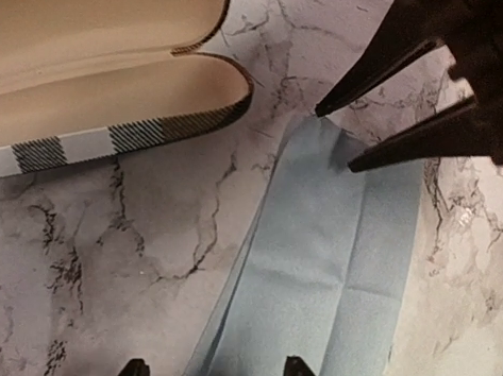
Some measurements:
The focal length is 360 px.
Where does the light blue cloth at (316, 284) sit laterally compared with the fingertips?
Right 0.038 meters
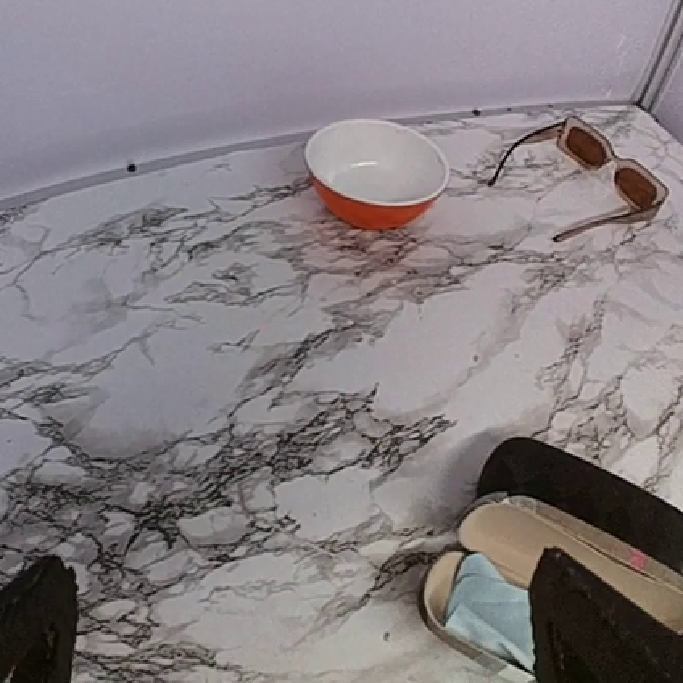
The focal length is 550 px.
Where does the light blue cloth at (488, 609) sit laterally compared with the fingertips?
Right 0.099 meters
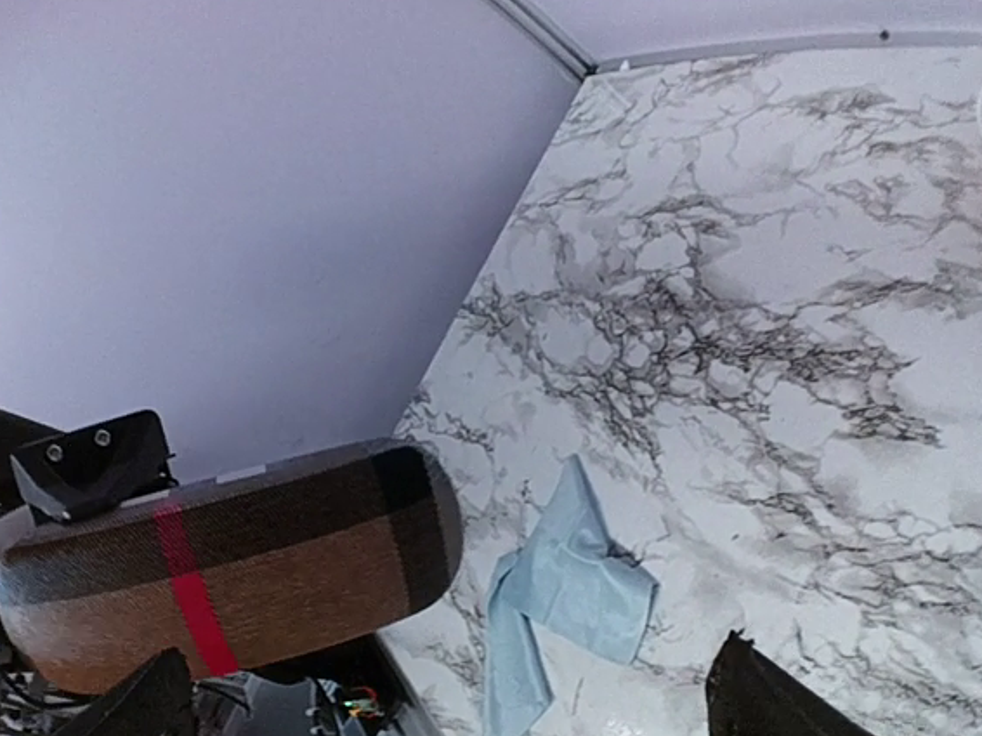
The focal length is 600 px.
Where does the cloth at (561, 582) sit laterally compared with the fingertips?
Right 0.089 meters
